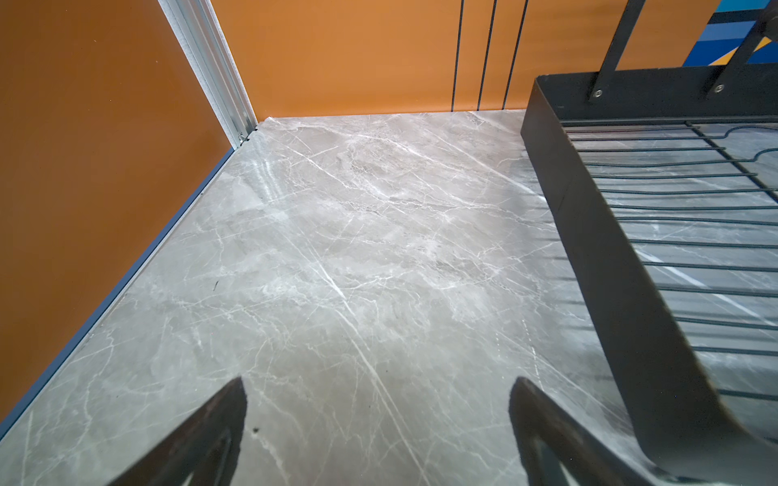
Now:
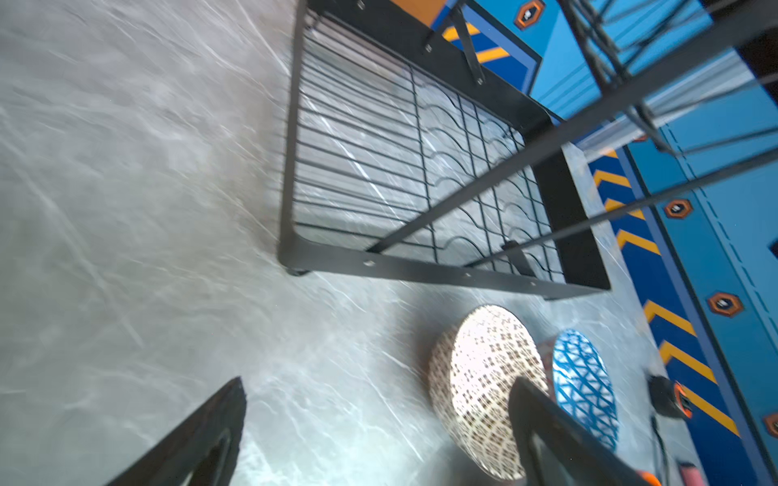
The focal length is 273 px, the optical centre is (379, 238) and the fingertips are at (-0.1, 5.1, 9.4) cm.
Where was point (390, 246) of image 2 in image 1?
out of view
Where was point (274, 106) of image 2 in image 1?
[529, 228]
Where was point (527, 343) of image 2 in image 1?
out of view
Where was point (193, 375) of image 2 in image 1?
out of view
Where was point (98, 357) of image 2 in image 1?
out of view
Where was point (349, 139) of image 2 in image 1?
[639, 236]
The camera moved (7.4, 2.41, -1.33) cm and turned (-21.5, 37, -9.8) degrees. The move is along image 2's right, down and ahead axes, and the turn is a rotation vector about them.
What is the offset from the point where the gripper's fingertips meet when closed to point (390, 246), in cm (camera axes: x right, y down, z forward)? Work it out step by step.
In image 1: out of view, so can't triangulate
Estimated depth: about 17.5 cm
Right of the camera = (x - centre x) * depth / focal length = (390 - 379) * 17.5 / 273 = 0.7 cm
Down from the camera = (y - centre y) * depth / focal length = (246 - 238) * 17.5 / 273 = 0.5 cm
From the fingertips = (right, down, depth) - fingertips = (0.7, 0.5, 17.5) - (-0.1, 5.1, 9.4) = (0.8, -4.6, 8.1) cm
Between the fingers? no
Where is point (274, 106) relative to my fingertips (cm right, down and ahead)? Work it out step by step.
In image 1: (529, 228)
Lens distortion: small
With the camera's turn undone = (529, 228) rotated by (21.5, -37, 9.8) degrees = (350, 134)
Shift in x = 350 - 274 = 76 px
Pixels from centre = 350 - 379 = -29 px
Depth = (focal length * move right - pixels from centre * move ahead) / shift = (273 * 7.4 - (-29) * (-1.33)) / 76 = (2020.2 - 38.57) / 76 = 1981.63 / 76 = 26.1 cm
Right of the camera: about -10.0 cm
Down from the camera: about -11.8 cm
From the fingertips = (right, down, depth) - fingertips = (-10.0, -11.8, 26.1) - (-0.1, 5.1, 9.4) = (-9.9, -16.9, 16.7) cm
Between the fingers? no
